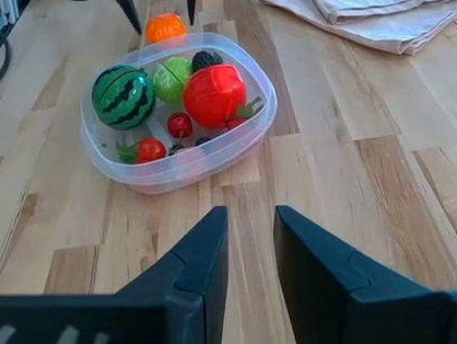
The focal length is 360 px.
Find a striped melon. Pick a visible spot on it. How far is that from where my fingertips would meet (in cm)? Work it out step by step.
Where the fingertips would meet: pixel (257, 221), depth ≈ 10.9 cm
Striped melon: pixel (122, 95), depth ≈ 30.4 cm
Forward = object depth - fingertip depth = 30.4 - 10.9 = 19.5 cm
Right of the fingertips ≈ -9.6 cm
Down from the fingertips ≈ -7.5 cm
Total distance = sqrt(forward^2 + right^2 + down^2) = sqrt(19.5^2 + (-9.6)^2 + (-7.5)^2) = 23.0 cm
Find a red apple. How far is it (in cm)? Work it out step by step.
Location: (215, 93)
Opposite edges: (192, 118), (236, 69)
Size in the image = sqrt((236 - 192)^2 + (118 - 69)^2) = 66 px
Physical size ≈ 5.7 cm
Distance = focal length * physical size / size in the image = 360 * 5.7 / 66 = 31.1 cm
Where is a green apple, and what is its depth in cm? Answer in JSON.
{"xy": [174, 73], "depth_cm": 33.1}
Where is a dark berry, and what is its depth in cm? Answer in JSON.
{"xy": [207, 60], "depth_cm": 33.0}
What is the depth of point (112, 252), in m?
0.27
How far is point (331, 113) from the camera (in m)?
0.34
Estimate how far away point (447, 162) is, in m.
0.28
